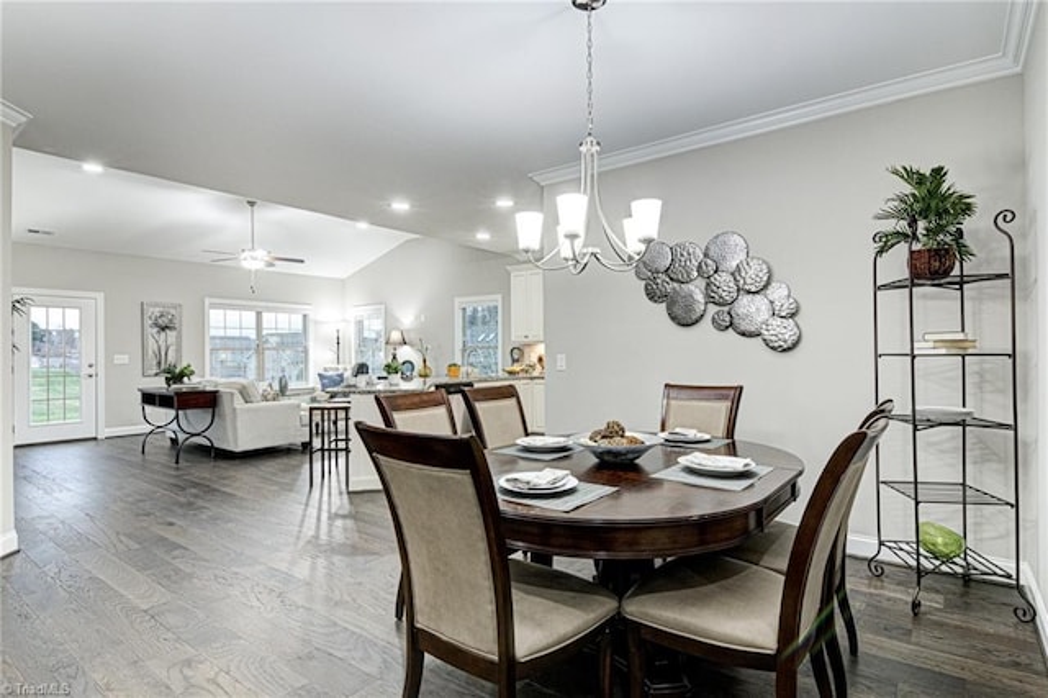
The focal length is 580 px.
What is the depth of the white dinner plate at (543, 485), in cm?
173.2
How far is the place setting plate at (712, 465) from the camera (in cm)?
198.8
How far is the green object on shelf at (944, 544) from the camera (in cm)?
270.9
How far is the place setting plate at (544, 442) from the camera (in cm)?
246.5
